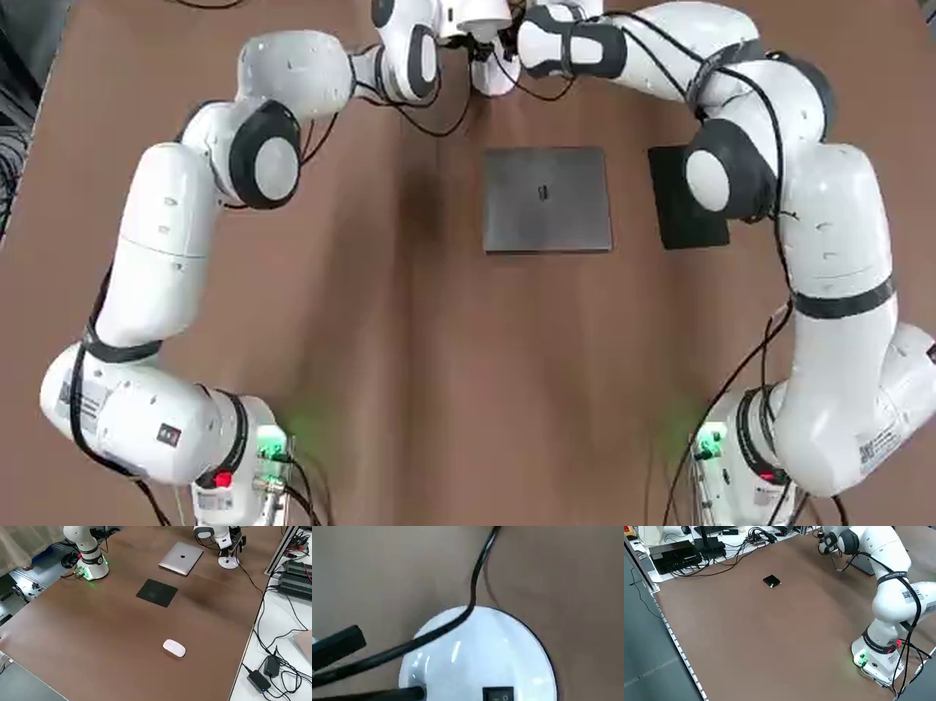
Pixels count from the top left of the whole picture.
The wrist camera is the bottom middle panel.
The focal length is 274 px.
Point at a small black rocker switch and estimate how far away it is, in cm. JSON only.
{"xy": [497, 698], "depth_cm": 19.9}
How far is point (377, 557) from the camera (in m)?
0.281
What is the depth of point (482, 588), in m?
0.225
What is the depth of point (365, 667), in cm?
14.8
